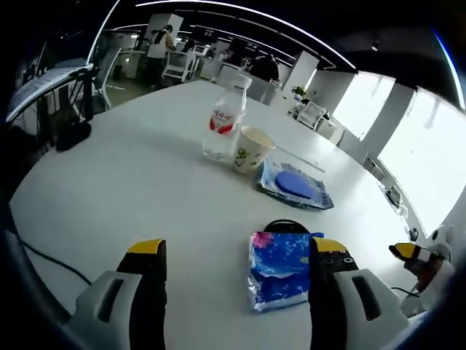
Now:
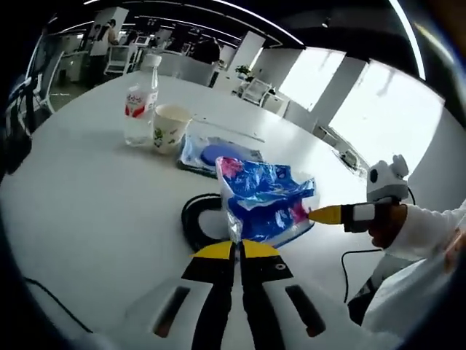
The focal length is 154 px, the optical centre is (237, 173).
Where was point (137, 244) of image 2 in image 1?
[214, 258]
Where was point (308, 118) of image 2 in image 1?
[359, 148]
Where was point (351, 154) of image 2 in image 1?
[395, 191]
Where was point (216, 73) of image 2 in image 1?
[275, 92]
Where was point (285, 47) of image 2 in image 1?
[338, 70]
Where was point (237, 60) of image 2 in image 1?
[293, 79]
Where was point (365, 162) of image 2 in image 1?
[407, 200]
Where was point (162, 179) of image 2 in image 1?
[240, 199]
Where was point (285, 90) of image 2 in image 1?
[337, 116]
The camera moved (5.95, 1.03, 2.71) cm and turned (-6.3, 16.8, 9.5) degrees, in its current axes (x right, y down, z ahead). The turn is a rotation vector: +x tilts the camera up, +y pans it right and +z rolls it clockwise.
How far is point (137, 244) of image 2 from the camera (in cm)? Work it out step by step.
Same point in image 1: (214, 258)
Lens distortion: too large to triangulate
Estimated depth ≈ 14.5 cm
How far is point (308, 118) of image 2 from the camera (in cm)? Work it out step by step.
Same point in image 1: (359, 148)
Lens distortion: too large to triangulate
Estimated depth ≈ 147.8 cm
